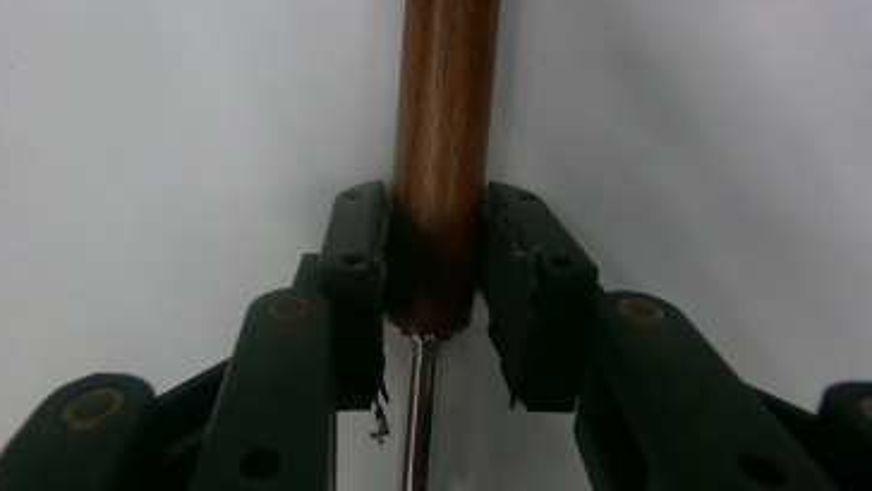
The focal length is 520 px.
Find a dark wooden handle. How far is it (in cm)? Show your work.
Position in the image: (446, 97)
Opposite edges: (399, 120), (488, 128)
Size in pixels = √((488 - 399)² + (128 - 120)²) = 89 px
Actual size ≈ 1.5 cm
Depth = focal length · actual size / size in pixels = 520 · 1.5 / 89 = 8.8 cm
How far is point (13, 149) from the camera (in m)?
0.11
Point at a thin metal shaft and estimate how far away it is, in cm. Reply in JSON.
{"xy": [420, 420], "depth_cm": 9.2}
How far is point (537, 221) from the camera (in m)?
0.08
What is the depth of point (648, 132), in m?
0.11
